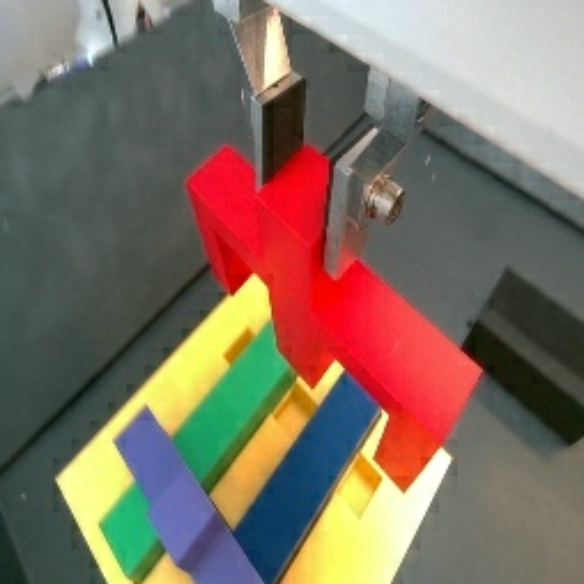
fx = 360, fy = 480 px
1. Estimate the distance from the camera to point (x=159, y=302). [cm] A rough figure will do.
41cm from the camera.
2. How far apart, point to point, are point (x=201, y=451) and point (x=460, y=408)? [cm] A rough figure will do.
They're about 19cm apart.
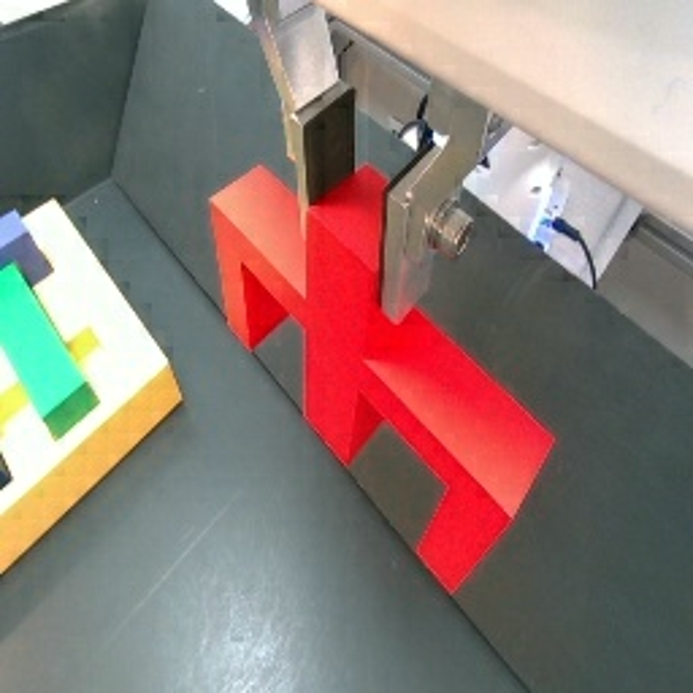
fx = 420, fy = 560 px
3. Estimate the distance from the camera to point (x=272, y=52). [cm] A rough figure will do.
12cm from the camera.
4. How far apart, point to point, are point (x=299, y=47) and point (x=661, y=642)? [cm] A rough figure will do.
They're about 34cm apart.
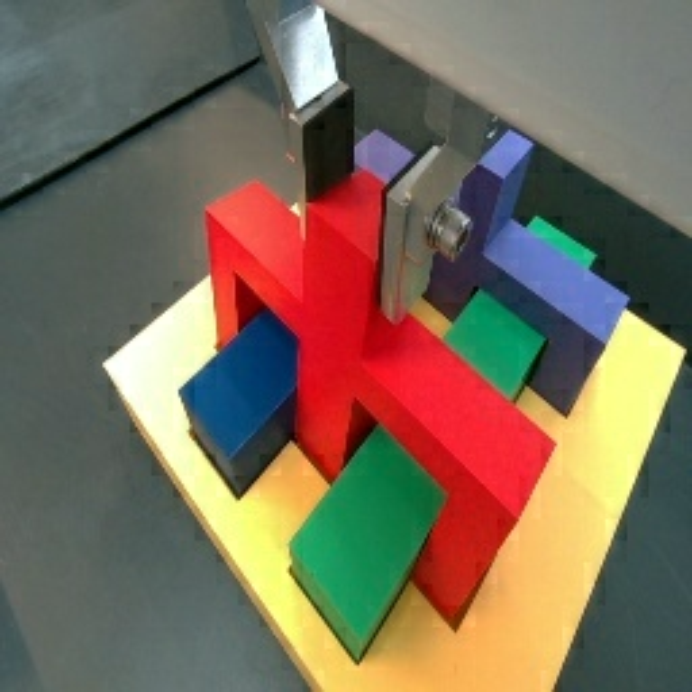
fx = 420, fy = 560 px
5. Estimate the distance from the camera to point (x=22, y=266). [cm] A rough figure will do.
33cm from the camera.
6. How far apart, point to point, are point (x=477, y=85) and point (x=523, y=544)? [cm] A rough figure will do.
They're about 16cm apart.
